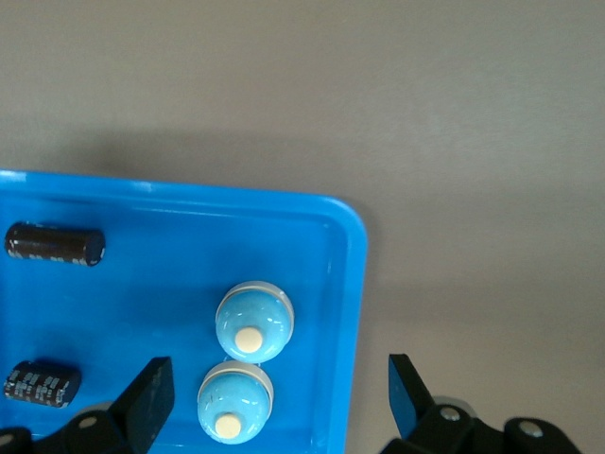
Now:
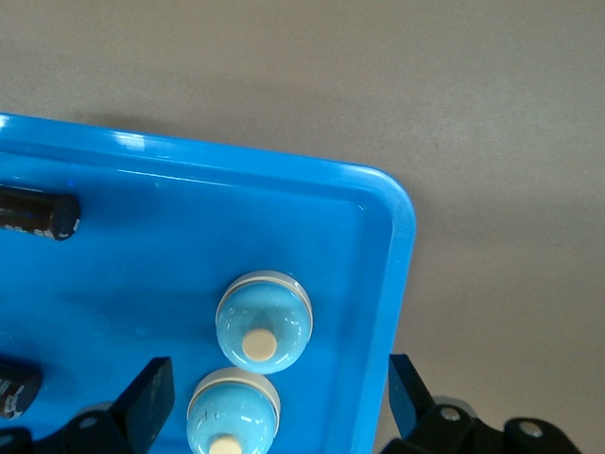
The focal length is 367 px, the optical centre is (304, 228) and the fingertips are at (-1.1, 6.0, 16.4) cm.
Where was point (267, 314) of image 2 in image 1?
[254, 316]
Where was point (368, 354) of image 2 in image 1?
[337, 342]
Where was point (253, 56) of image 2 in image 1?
[234, 112]
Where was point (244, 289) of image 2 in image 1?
[236, 297]
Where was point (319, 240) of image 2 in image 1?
[295, 254]
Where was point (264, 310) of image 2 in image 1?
[252, 313]
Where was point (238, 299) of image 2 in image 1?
[232, 304]
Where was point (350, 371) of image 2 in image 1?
[327, 357]
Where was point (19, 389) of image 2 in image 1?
[65, 384]
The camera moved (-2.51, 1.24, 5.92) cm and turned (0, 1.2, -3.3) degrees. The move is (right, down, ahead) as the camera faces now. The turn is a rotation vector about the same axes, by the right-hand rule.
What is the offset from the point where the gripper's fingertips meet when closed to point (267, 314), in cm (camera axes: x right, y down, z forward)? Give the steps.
Same point in image 1: (254, 316)
Lens distortion: small
Without the rotation = (254, 316) rotated by (0, -1.2, 3.3) degrees = (241, 313)
Parallax in x = 241 - 267 = -26 px
Pixels from centre = 241 - 304 = -63 px
Depth = (focal length · move right - pixels from centre · move ahead) / parallax = (367 · (-2.51) - (-63) · 5.92) / (-26) = (-921.17 - (-372.96)) / (-26) = -548.21 / (-26) = 21.1 cm
Right of the camera = (x - centre x) · depth / focal length = (267 - 304) · 21.1 / 367 = -2.1 cm
Down from the camera = (y - centre y) · depth / focal length = (314 - 228) · 21.1 / 367 = 4.9 cm
From the fingertips = (right, down, depth) - fingertips = (-2.1, 4.9, 21.1) - (-1.1, 6.0, 16.4) = (-1.0, -1.1, 4.7) cm
Between the fingers? no
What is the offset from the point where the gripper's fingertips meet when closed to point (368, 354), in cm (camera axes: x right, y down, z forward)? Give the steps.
Same point in image 1: (337, 342)
Lens distortion: small
Without the rotation = (337, 342) rotated by (0, -1.2, 3.3) degrees = (323, 343)
Parallax in x = 323 - 368 = -45 px
Pixels from centre = 323 - 304 = 19 px
Depth = (focal length · move right - pixels from centre · move ahead) / parallax = (367 · (-2.51) - 19 · 5.92) / (-45) = (-921.17 - 112.48) / (-45) = -1033.65 / (-45) = 23.0 cm
Right of the camera = (x - centre x) · depth / focal length = (368 - 304) · 23.0 / 367 = 4.0 cm
Down from the camera = (y - centre y) · depth / focal length = (354 - 228) · 23.0 / 367 = 7.9 cm
From the fingertips = (right, down, depth) - fingertips = (4.0, 7.9, 23.0) - (-1.1, 6.0, 16.4) = (5.1, 1.9, 6.6) cm
Between the fingers? no
